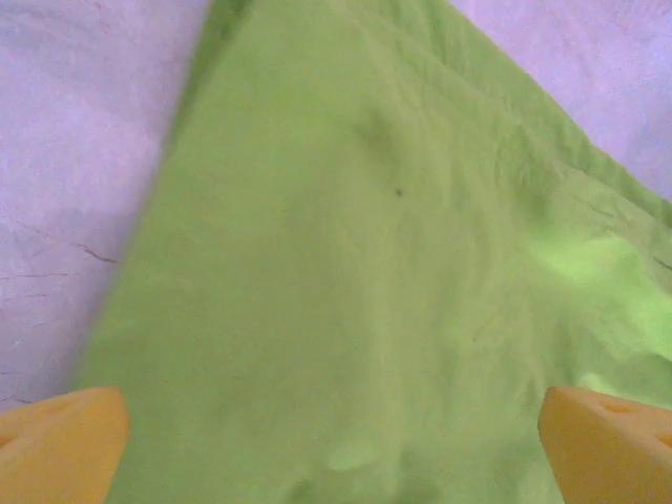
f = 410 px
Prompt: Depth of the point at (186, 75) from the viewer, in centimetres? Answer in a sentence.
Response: The range from the camera to the point at (186, 75) is 16.0 cm.

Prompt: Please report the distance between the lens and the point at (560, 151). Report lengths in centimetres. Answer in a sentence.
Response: From the lens, the point at (560, 151) is about 28.1 cm away.

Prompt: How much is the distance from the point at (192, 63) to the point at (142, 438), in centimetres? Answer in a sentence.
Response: A string stretched from the point at (192, 63) to the point at (142, 438) would measure 14.2 cm.

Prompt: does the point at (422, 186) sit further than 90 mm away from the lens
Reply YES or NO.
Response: YES

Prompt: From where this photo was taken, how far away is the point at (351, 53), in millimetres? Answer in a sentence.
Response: The camera sees the point at (351, 53) at a depth of 193 mm.

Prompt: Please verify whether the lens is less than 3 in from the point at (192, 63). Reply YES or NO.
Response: NO

